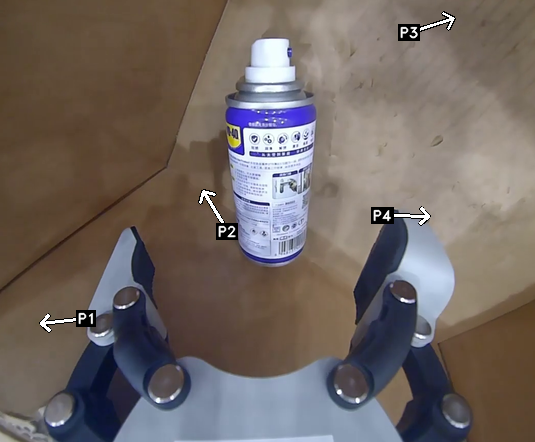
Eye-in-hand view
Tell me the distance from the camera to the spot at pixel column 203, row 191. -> 7.4 in
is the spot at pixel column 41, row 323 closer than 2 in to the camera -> no
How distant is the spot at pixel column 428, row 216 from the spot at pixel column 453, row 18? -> 4.3 in
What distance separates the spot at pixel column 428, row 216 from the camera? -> 6.3 in
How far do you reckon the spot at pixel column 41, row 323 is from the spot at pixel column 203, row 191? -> 4.6 in
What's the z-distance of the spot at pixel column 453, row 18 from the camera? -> 3.9 in
